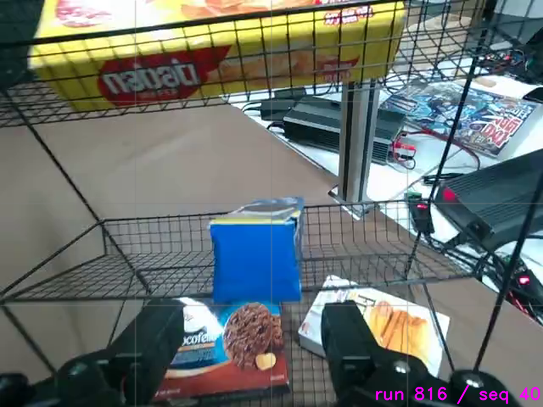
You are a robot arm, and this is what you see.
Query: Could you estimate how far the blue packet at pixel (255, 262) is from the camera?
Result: approximately 0.210 m
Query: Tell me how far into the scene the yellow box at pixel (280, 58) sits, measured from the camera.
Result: approximately 0.174 m
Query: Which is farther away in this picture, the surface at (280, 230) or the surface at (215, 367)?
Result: the surface at (215, 367)
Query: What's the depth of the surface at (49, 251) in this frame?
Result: approximately 0.606 m
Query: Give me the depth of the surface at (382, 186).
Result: approximately 0.638 m
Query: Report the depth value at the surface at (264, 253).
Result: approximately 0.209 m
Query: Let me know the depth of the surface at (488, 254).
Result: approximately 0.477 m
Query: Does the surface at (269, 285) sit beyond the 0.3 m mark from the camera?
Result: no
